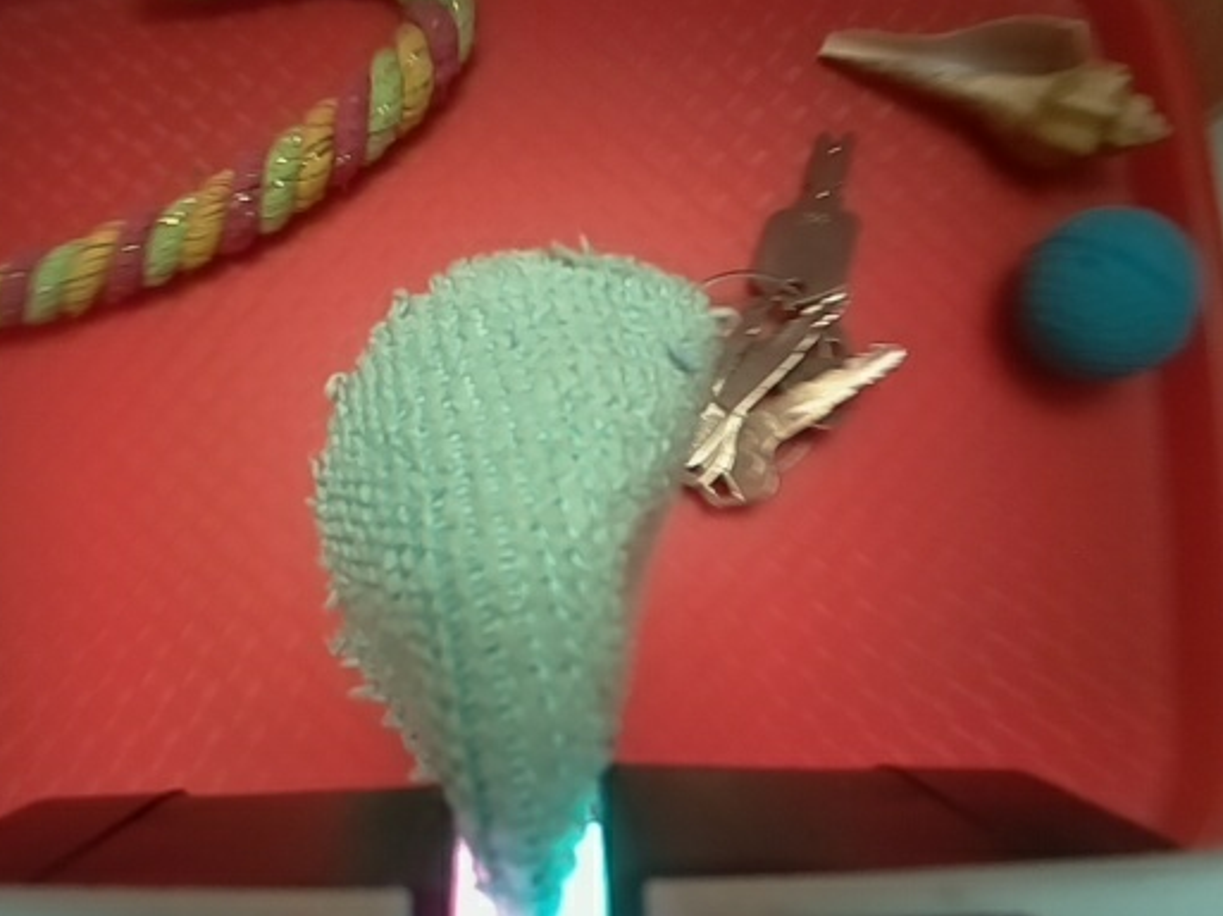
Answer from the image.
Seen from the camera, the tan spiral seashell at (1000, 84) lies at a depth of 19.0 centimetres.
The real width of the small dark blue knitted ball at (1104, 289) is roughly 4.3 centimetres.
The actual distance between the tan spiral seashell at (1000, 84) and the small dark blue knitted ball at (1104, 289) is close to 6.3 centimetres.
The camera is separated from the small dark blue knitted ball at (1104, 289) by 17.4 centimetres.
